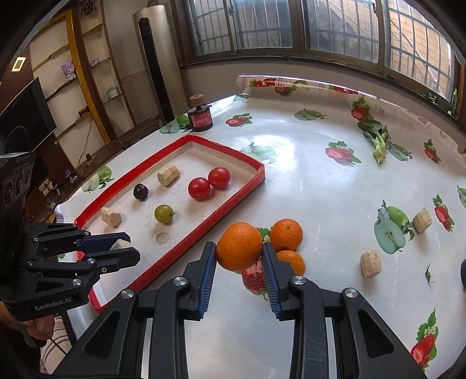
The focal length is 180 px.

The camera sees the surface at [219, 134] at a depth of 39.8 cm.
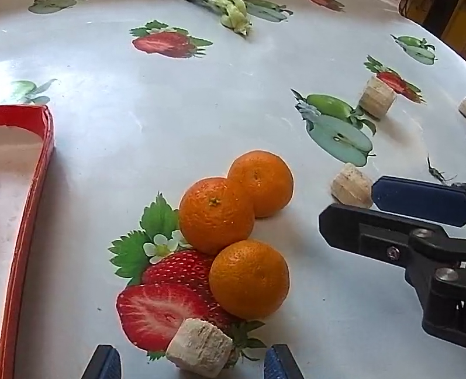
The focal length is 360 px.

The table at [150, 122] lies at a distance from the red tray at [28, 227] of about 11.7 cm.
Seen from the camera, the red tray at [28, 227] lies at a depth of 14.1 cm.
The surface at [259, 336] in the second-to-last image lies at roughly 13.5 cm from the camera.
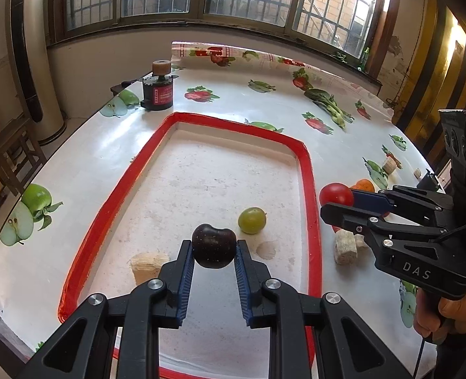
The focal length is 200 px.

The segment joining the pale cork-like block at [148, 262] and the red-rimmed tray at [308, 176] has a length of 20.8 cm.
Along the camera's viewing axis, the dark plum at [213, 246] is 11.0 cm out.
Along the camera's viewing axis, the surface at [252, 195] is 23.3 cm out.
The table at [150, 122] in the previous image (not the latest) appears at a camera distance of 23.4 cm.
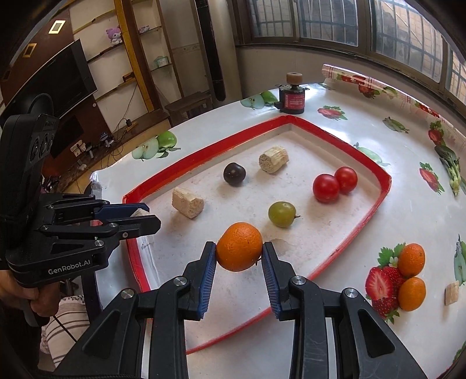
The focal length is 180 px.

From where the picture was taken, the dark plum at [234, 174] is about 21.2 cm away.
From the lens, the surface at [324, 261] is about 15.0 cm away.
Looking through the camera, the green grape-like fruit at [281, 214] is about 16.8 cm away.
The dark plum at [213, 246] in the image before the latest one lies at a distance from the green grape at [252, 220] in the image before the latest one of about 8.3 cm.
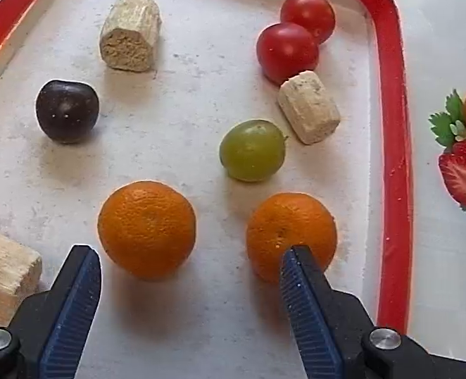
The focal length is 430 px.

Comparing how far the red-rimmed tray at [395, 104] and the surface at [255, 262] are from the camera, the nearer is the surface at [255, 262].
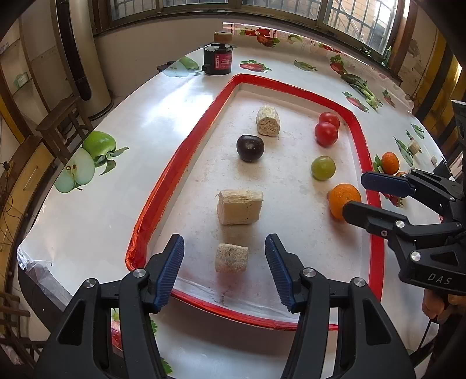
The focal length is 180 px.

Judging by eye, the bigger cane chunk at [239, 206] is 12.5 cm from the camera.
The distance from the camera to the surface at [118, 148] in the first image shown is 145.8 cm.
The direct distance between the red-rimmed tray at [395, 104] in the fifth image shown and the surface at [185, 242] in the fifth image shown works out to 12.9 cm.
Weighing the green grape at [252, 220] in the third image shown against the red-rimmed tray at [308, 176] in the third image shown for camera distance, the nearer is the green grape.
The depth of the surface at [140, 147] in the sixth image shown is 18.8 cm.
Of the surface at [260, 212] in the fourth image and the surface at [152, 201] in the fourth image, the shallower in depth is the surface at [260, 212] in the fourth image.
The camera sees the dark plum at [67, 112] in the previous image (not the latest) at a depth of 16.5 cm.
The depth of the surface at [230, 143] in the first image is 35.9 cm.
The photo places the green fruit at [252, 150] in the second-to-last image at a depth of 17.4 cm.
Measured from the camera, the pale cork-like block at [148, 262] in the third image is 13.2 cm away.
